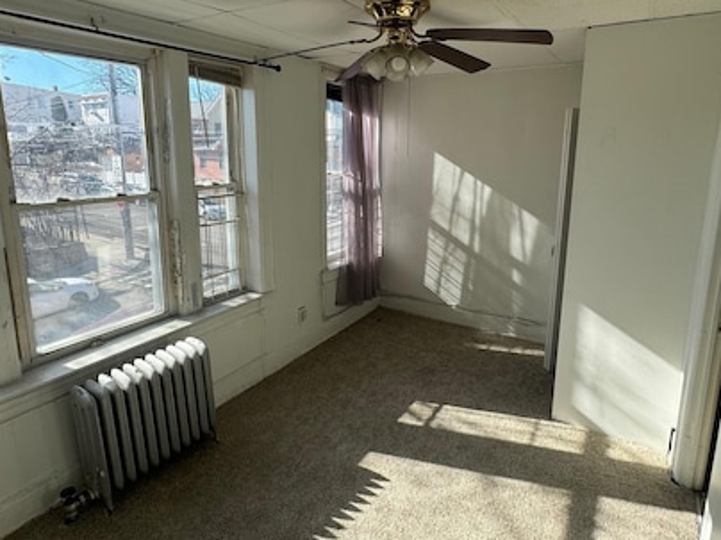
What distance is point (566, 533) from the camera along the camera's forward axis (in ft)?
7.09

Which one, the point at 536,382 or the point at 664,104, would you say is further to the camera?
the point at 536,382

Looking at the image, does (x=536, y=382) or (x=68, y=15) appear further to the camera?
(x=536, y=382)

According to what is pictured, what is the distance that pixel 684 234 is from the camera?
7.71 feet

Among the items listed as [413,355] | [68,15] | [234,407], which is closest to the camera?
[68,15]

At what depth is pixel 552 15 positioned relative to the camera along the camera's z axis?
7.06 feet

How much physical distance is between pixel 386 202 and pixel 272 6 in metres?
2.75

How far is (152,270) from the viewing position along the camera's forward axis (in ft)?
9.07

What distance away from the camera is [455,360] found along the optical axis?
12.5 feet

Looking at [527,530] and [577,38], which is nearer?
[527,530]

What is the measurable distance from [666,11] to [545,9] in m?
0.56

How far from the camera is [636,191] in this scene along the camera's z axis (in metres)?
2.43

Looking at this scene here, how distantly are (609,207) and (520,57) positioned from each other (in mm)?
1511

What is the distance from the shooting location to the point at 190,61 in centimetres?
264

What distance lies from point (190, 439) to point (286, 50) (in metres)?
2.51

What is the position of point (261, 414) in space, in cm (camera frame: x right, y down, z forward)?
(-63, 90, 305)

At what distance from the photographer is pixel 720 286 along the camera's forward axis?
2.09 metres

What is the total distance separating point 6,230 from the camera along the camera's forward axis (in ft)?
6.63

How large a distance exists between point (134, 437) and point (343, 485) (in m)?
1.05

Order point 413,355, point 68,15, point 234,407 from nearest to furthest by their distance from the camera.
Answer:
point 68,15 → point 234,407 → point 413,355

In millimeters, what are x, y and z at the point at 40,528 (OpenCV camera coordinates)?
(-1423, 1134, 2169)

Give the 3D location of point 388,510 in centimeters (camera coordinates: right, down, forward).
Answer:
(13, 111, 229)

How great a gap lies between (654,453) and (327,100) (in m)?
3.33
